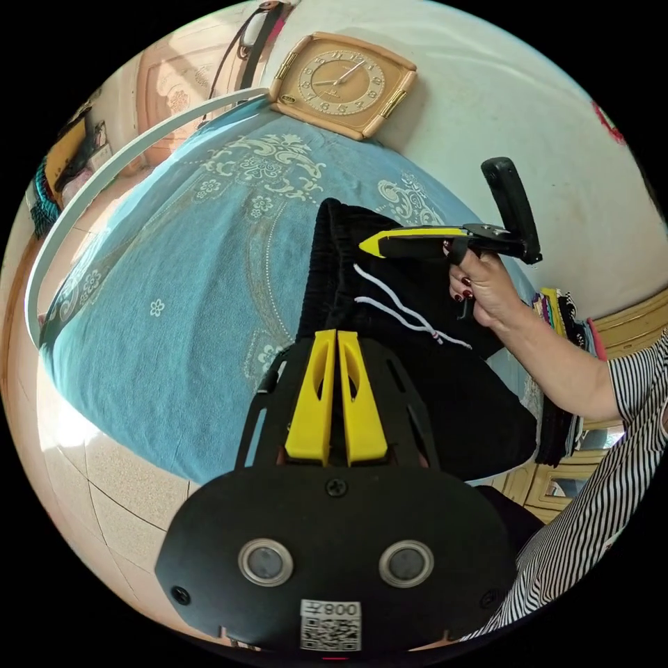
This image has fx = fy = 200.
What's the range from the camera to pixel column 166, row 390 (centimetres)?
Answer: It's 23.2 centimetres away.
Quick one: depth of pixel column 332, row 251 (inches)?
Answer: It's roughly 14.5 inches from the lens.
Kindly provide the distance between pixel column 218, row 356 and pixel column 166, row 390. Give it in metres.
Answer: Close to 0.108 metres.
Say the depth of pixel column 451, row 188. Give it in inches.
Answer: Pixel column 451, row 188 sits about 29.9 inches away.
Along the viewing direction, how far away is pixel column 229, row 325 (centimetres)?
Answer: 29.4 centimetres or so.
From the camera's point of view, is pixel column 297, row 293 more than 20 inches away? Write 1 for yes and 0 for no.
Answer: 0
